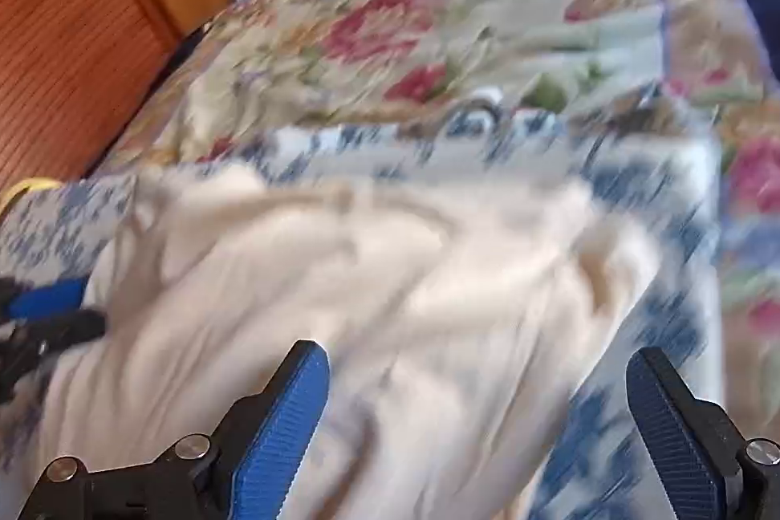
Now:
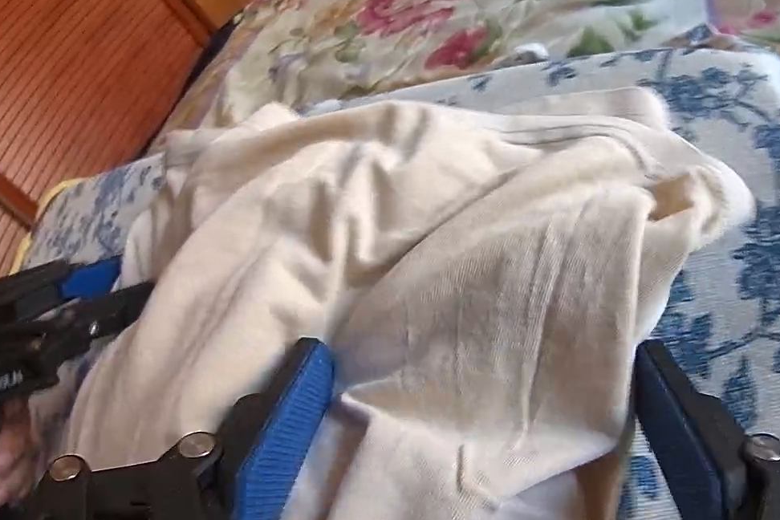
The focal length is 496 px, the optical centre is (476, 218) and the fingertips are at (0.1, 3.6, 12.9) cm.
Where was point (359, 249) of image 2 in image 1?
[316, 299]
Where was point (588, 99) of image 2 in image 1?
[520, 184]
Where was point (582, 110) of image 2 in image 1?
[514, 194]
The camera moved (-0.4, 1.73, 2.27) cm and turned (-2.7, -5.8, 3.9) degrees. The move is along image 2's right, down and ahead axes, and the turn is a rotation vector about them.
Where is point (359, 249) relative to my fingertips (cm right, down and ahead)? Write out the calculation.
In image 1: (316, 299)
Lens distortion: too large to triangulate
Depth by eye ≈ 13.1 cm
Right of the camera = (x - centre x) × depth / focal length = (359 - 476) × 13.1 / 496 = -3.1 cm
Down from the camera = (y - centre y) × depth / focal length = (249 - 218) × 13.1 / 496 = 0.8 cm
From the fingertips = (right, down, depth) - fingertips = (-3.1, 0.8, 13.1) - (0.1, 3.6, 12.9) = (-3.2, -2.8, 0.2) cm
Between the fingers? no
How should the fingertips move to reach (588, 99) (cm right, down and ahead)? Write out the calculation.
In image 1: (520, 184)
Lens distortion: too large to triangulate
Depth by eye ≈ 16.8 cm
Right of the camera ≈ 3.9 cm
Down from the camera ≈ -4.2 cm
From the fingertips = (right, down, depth) - fingertips = (3.9, -4.2, 16.8) - (0.1, 3.6, 12.9) = (3.8, -7.8, 3.9) cm
Between the fingers? no
